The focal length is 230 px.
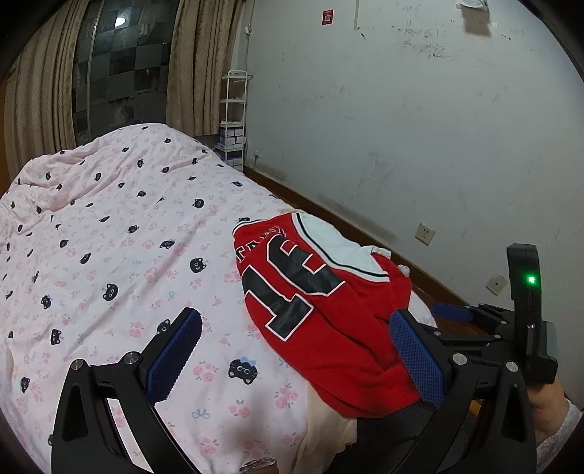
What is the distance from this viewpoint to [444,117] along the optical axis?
654 millimetres

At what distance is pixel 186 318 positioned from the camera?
93 mm

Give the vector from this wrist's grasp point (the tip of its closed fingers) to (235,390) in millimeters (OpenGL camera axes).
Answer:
(-62, -122, -73)

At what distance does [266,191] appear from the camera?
1.943 feet

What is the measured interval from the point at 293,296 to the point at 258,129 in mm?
1763

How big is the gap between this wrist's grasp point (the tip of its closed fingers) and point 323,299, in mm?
142

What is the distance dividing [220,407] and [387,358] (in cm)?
19.8

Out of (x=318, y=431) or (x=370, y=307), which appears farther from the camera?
(x=370, y=307)

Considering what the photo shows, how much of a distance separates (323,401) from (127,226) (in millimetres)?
508

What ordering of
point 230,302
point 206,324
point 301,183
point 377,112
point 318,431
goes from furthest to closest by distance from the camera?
point 301,183 > point 377,112 > point 230,302 > point 206,324 > point 318,431

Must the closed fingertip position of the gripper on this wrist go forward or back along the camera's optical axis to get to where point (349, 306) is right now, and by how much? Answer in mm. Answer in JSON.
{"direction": "forward", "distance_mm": 131}

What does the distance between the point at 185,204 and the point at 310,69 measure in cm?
122.0

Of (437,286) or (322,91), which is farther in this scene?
(322,91)

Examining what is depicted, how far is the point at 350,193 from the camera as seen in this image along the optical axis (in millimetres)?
1201

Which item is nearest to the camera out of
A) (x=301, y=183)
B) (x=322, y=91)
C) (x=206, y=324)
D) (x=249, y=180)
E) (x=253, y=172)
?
(x=206, y=324)

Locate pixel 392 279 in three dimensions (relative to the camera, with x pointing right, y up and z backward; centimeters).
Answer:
(14.3, -4.7, -29.7)

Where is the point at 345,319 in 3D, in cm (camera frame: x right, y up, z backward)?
(6.4, -8.7, -25.5)

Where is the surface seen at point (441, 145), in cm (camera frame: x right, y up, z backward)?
(62.4, 42.5, -72.0)

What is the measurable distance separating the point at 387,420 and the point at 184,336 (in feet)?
0.854

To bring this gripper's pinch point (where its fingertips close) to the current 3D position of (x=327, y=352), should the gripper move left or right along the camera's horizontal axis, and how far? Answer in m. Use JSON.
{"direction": "right", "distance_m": 0.040}

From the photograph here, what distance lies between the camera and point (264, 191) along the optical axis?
1.910 ft

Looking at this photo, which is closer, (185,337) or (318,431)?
(185,337)

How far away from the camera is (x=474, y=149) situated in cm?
60.6

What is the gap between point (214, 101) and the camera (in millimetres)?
1568

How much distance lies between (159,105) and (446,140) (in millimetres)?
2140

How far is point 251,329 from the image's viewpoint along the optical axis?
10.42 inches

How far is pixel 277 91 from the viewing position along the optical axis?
1.356m
